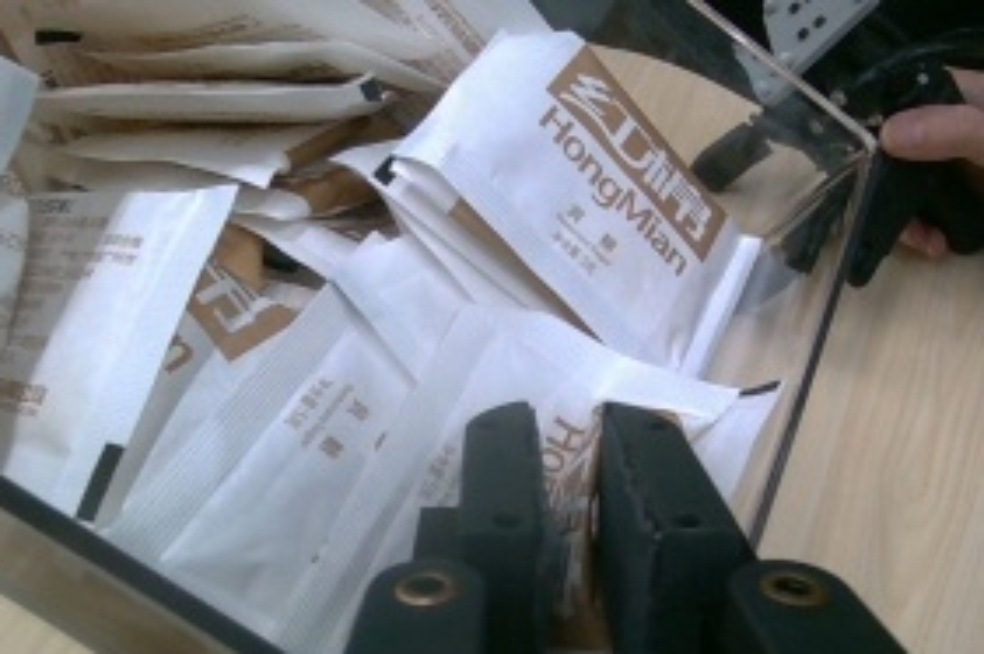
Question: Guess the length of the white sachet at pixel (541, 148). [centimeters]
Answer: About 6.9 cm.

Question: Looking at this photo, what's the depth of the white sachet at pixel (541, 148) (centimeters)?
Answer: 13.0 cm.

